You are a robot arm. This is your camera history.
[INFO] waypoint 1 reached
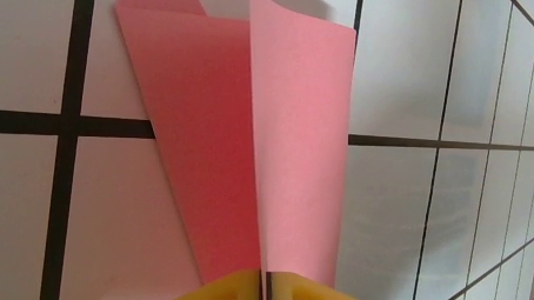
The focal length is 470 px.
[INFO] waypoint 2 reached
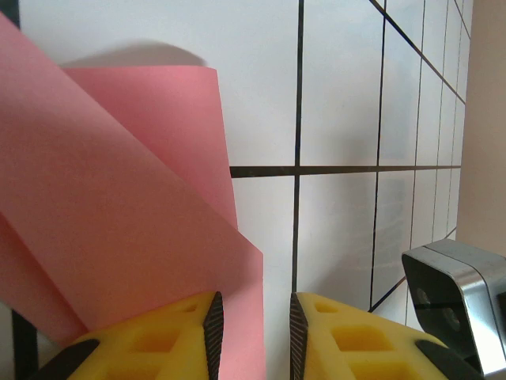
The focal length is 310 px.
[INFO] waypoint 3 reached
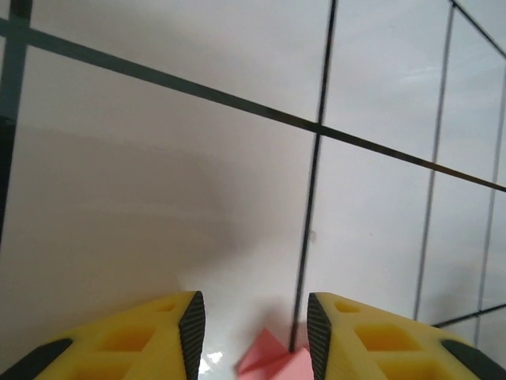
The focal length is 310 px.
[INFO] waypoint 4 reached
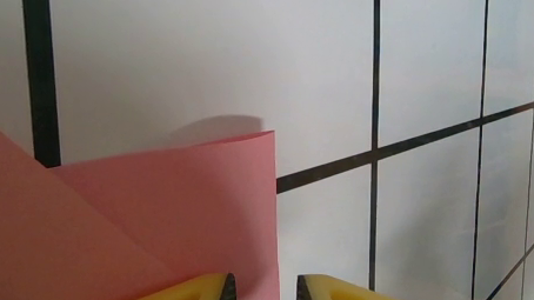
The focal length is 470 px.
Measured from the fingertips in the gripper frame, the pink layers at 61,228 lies 3.2 cm to the left, 2.6 cm up and 1.2 cm back.
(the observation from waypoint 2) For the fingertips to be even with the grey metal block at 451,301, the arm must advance 2.4 cm.
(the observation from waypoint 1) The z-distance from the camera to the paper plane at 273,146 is 13.2 cm.
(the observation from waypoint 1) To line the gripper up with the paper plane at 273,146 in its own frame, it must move 0.8 cm up.
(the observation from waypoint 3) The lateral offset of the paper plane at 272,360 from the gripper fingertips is 0.7 cm to the right.
